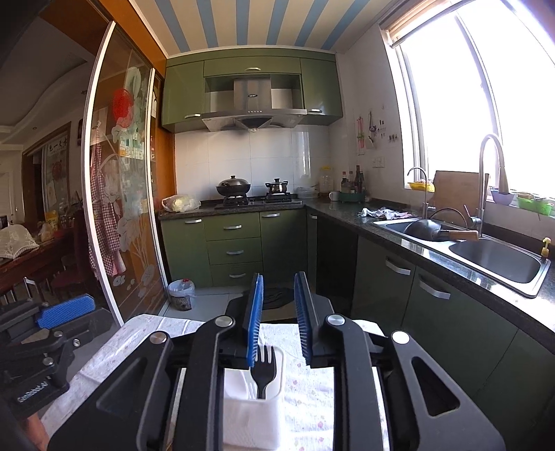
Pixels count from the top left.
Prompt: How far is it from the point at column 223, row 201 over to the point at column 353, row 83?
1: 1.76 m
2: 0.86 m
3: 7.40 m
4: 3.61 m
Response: 1: 1.76 m

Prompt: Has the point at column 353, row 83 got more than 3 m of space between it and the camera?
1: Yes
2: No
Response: 2: No

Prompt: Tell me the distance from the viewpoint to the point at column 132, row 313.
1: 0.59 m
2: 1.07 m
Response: 2: 1.07 m

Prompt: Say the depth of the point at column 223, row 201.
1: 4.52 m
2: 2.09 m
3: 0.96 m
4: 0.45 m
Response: 2: 2.09 m

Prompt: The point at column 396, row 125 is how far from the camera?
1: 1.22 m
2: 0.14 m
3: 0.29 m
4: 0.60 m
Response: 1: 1.22 m

